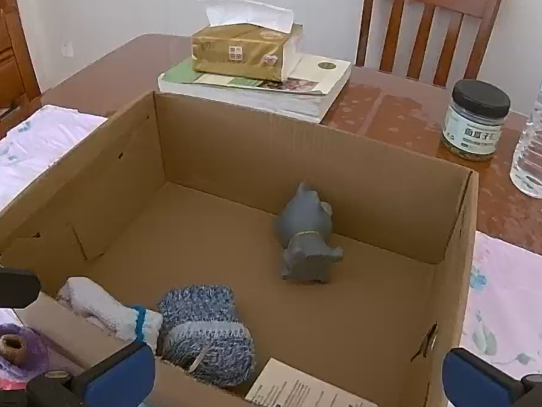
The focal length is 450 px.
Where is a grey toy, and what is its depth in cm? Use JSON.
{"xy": [303, 224], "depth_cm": 35.2}
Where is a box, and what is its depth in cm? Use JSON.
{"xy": [230, 50], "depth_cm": 54.1}
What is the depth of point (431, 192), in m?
0.331
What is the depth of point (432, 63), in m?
1.174
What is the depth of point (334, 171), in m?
0.354
